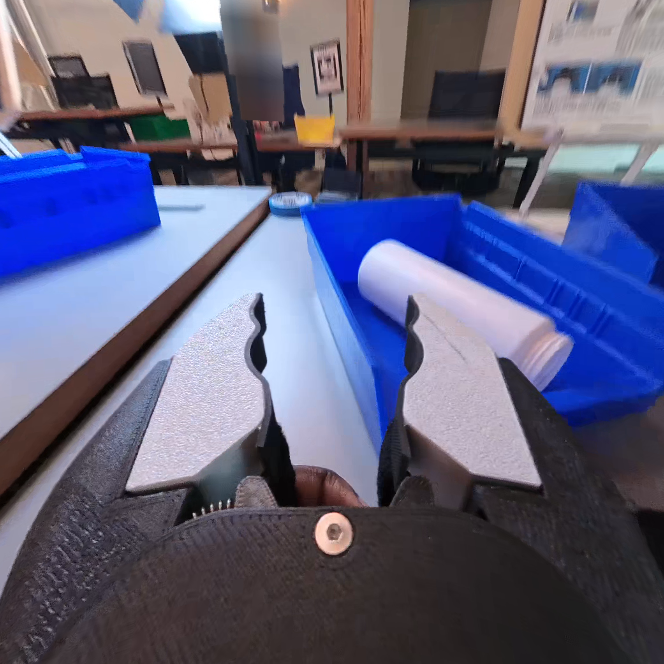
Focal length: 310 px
| greater camera distance (the spot at pixel [363, 505], the spot at pixel [413, 153]) | spot at pixel [413, 153] |
| depth of the spot at pixel [329, 467] (mm) | 225 |
| straight-line distance the spot at pixel [298, 448] to the spot at pixel [329, 467] (mm) | 28 |
| the spot at pixel [413, 153] to the spot at pixel [372, 319] straight line (mm) | 1619 |
| camera range to the spot at pixel [305, 441] (mm) | 242 |
| the spot at pixel [298, 448] observed depth (mm) | 238 |
| the spot at pixel [363, 505] distance from the spot at pixel [305, 441] (mm) | 62 |
| distance to the spot at pixel [372, 319] minus distance to the spot at pixel [252, 475] (mm) | 287 |
